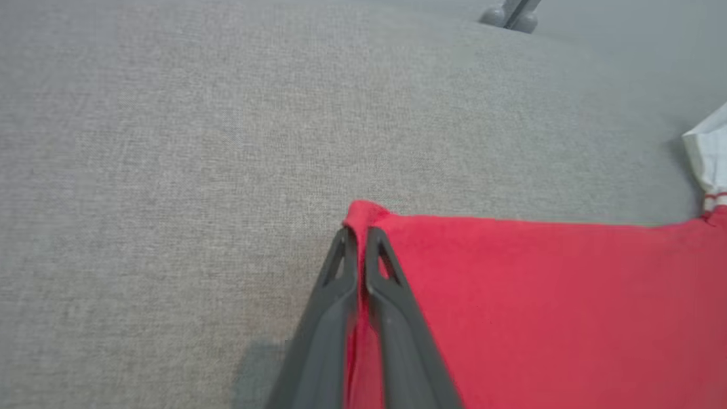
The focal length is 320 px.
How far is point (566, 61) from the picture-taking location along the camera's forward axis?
28.0 cm

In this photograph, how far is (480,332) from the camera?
146mm

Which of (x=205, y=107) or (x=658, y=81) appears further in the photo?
(x=658, y=81)

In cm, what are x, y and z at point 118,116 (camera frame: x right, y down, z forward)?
(-12.5, -4.5, 16.4)

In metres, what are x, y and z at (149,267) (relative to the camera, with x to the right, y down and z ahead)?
(-0.088, 0.026, 0.132)

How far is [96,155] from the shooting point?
0.15m

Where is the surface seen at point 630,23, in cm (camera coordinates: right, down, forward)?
(51.3, -35.0, 59.8)

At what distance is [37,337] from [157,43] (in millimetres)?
167

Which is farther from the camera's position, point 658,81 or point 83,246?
point 658,81

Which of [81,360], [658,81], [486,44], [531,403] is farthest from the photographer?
[658,81]

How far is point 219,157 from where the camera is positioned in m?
0.16

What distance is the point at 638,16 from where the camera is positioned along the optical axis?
58.5 cm

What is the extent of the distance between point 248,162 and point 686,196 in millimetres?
301

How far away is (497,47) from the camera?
26.8 centimetres

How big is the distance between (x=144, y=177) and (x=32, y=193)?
0.151ft

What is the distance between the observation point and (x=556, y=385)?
0.14 m

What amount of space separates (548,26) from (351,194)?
0.66 m

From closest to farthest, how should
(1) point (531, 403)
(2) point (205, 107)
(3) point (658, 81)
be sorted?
(1) point (531, 403)
(2) point (205, 107)
(3) point (658, 81)

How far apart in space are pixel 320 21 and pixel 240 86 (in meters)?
0.09

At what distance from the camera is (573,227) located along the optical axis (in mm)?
182

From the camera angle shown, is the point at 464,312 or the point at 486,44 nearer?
the point at 464,312

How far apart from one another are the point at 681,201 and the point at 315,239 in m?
0.26

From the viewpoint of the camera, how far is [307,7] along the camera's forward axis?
241mm
